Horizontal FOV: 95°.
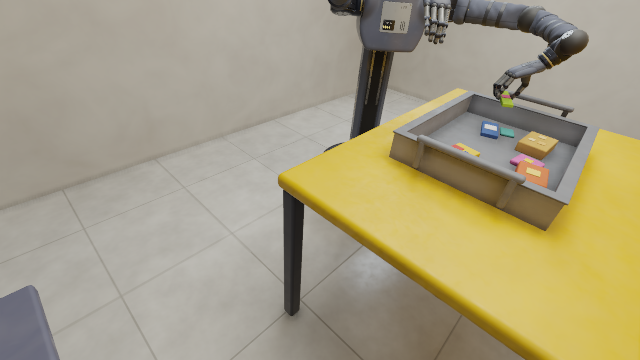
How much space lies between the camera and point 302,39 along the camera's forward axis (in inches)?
104.11

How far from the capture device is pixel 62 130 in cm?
168.6

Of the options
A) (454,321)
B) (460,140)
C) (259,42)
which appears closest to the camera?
(460,140)

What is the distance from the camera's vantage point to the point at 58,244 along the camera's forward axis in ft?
4.868

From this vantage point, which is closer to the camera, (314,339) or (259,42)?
(314,339)

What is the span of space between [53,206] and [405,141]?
1976 mm

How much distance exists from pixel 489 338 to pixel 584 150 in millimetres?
833

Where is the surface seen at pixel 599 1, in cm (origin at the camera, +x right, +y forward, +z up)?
(214.2, 226.6, 136.8)

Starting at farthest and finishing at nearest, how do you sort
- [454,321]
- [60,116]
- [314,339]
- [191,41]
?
[191,41]
[60,116]
[454,321]
[314,339]

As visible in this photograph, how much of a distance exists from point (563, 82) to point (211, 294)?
3219 mm

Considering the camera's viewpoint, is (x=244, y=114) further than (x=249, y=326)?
Yes

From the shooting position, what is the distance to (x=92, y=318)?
3.932ft

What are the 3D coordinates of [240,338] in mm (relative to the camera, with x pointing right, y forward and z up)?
(-315, 1173, -629)

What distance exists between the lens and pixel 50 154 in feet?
5.563

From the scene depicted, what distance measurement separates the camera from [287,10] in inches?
94.50

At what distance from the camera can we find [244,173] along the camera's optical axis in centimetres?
208.3

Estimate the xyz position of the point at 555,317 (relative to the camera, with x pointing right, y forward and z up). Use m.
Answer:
(0.434, 0.545, -0.253)

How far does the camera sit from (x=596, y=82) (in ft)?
8.038

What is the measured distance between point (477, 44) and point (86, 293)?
3570 millimetres

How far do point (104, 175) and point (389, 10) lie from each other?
6.497 feet

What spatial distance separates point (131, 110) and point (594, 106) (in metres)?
3.603

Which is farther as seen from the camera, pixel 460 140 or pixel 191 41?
pixel 191 41

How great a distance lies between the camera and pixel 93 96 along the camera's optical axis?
172.0cm
